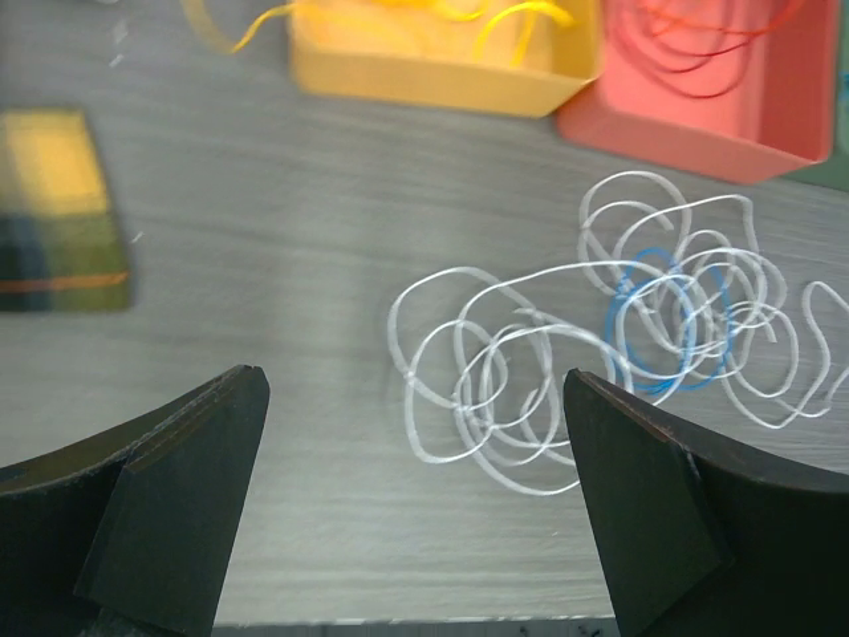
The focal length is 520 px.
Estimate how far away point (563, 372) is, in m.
0.360
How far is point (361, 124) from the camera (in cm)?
33.0
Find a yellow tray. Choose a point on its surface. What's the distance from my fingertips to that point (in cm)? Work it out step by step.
Where the fingertips would meet: at (413, 385), depth: about 14.9 cm
Yellow tray: at (378, 52), depth: about 27.4 cm
Forward = object depth - fingertip depth = 27.4 - 14.9 = 12.5 cm
Right of the fingertips: about -2.2 cm
Down from the fingertips: about -16.1 cm
Total distance = sqrt(forward^2 + right^2 + down^2) = sqrt(12.5^2 + (-2.2)^2 + (-16.1)^2) = 20.5 cm
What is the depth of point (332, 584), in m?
0.314
